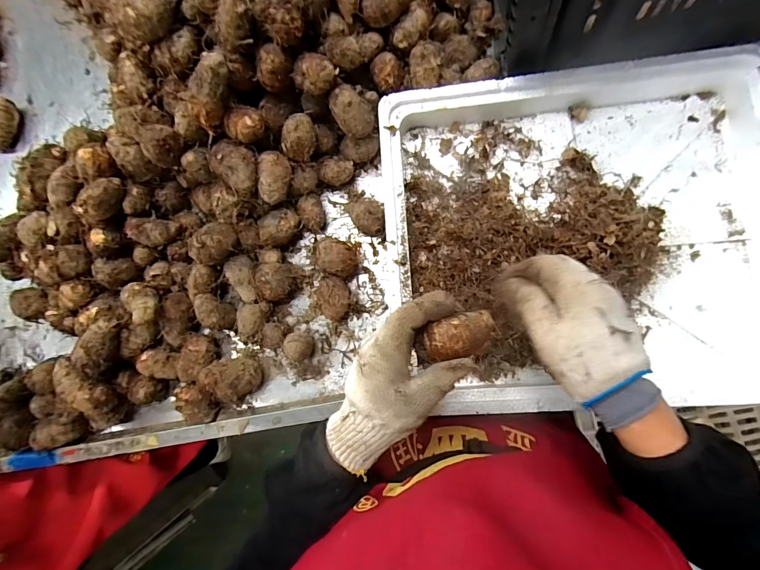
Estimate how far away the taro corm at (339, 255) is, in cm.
47.2
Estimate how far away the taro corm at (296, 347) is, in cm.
47.2
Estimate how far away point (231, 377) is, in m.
0.44
